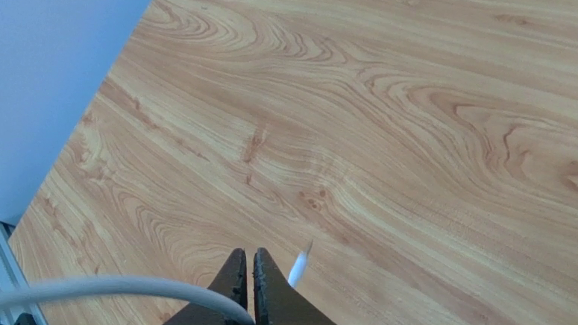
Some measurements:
(1) Is the spot at pixel (x=378, y=22) more than 100cm from where the picture was taken?
Solution: no
(2) From the camera, how far is the spot at pixel (x=388, y=9)?
Solution: 40.3cm
(3) what depth is the spot at pixel (x=317, y=158) at
Solution: 38.2cm
(4) Given the spot at pixel (x=343, y=83) and the spot at pixel (x=119, y=65), return the one farther from the camera.
Solution: the spot at pixel (x=119, y=65)
(5) Where along the depth axis is the spot at pixel (x=195, y=54), counting from the camera?
Solution: 53.8cm
(6) Guess how far the spot at pixel (x=84, y=98) is from the lens.
Solution: 66.9cm
